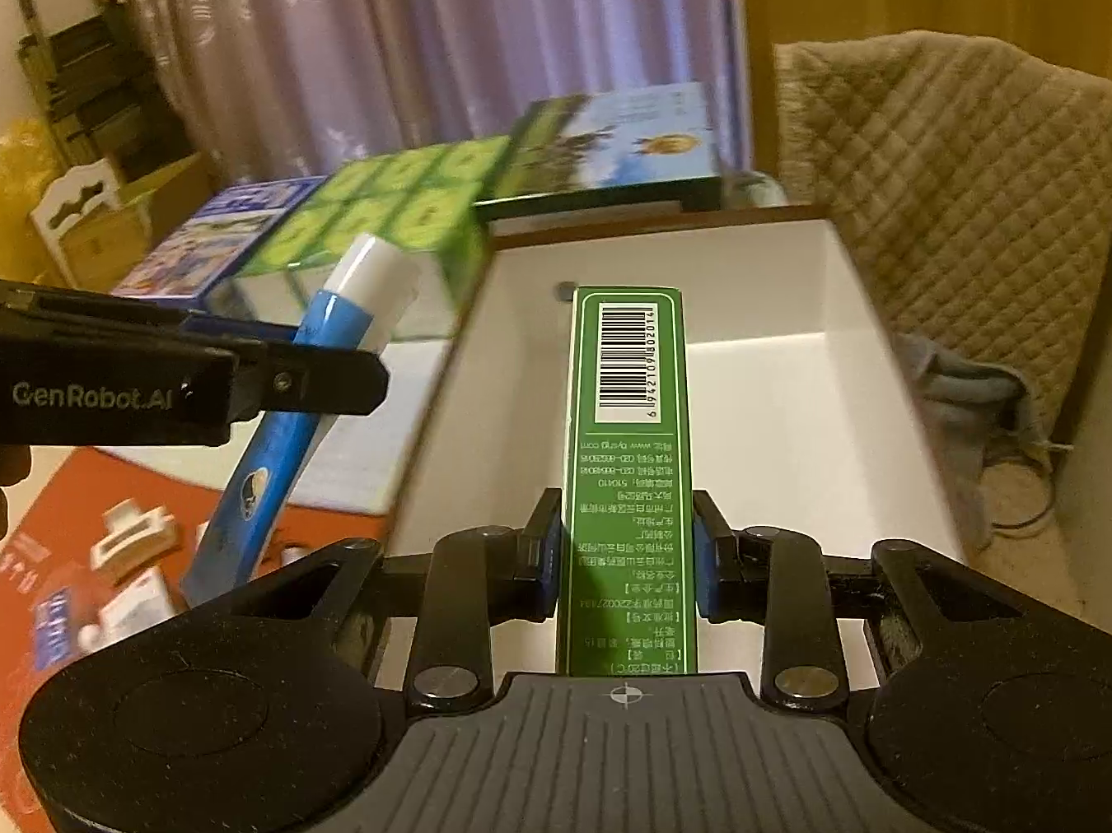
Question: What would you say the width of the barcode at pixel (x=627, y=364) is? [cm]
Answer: 1.3 cm.

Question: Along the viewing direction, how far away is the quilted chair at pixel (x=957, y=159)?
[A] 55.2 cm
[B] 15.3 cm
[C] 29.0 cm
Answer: A

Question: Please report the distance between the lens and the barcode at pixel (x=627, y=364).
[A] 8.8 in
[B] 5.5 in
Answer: B

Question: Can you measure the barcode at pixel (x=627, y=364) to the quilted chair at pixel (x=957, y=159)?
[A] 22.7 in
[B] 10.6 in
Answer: A

